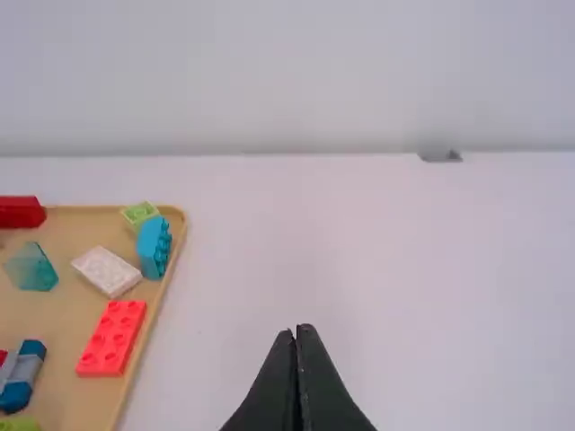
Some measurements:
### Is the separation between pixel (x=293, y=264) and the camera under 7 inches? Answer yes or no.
No.

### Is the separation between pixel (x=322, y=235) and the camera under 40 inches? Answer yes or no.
Yes.

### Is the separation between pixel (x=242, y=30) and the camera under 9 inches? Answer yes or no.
No.

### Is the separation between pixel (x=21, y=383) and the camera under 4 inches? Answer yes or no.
No.

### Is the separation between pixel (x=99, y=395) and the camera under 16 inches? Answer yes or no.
Yes.

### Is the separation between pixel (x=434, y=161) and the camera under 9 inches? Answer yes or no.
No.

